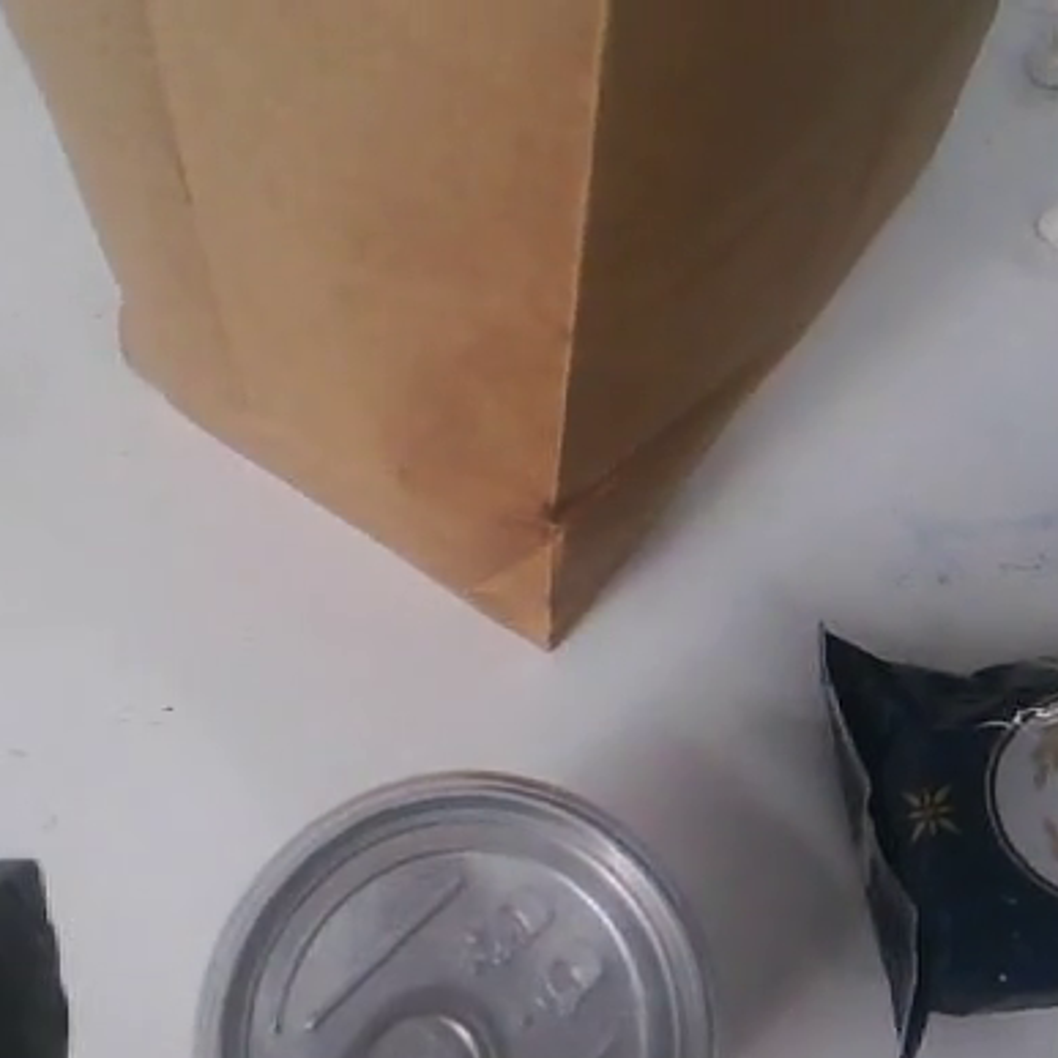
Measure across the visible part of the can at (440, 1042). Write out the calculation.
Real span: about 7.5 cm
Opposite edges: (200, 1042), (717, 1042)
Span in pixels = 717 - 200 = 517 px
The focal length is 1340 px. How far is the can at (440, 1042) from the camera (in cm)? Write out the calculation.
Depth = focal length * real span / span in pixels = 1340 * 7.5 / 517 = 19.4 cm
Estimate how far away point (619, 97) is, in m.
0.173
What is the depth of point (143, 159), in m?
0.249
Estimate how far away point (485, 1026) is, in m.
0.201
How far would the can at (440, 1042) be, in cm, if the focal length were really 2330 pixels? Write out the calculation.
Depth = focal length * real span / span in pixels = 2330 * 7.5 / 517 = 33.8 cm
